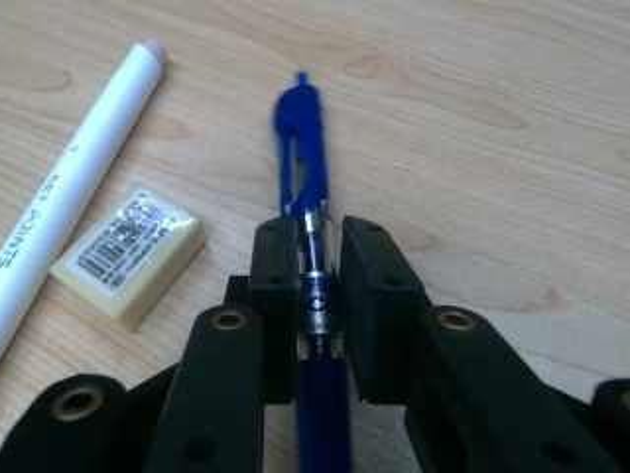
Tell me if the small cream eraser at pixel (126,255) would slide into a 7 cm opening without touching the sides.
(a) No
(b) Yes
(b)
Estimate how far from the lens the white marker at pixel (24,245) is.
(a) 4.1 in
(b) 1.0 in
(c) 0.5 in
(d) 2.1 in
(a)
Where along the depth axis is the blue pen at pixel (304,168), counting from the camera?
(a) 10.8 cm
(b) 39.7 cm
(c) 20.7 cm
(a)
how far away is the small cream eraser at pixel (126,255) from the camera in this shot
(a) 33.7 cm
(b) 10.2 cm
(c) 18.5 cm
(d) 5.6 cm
(b)
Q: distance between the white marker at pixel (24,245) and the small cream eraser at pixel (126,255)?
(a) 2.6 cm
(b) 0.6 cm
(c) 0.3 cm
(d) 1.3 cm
(a)
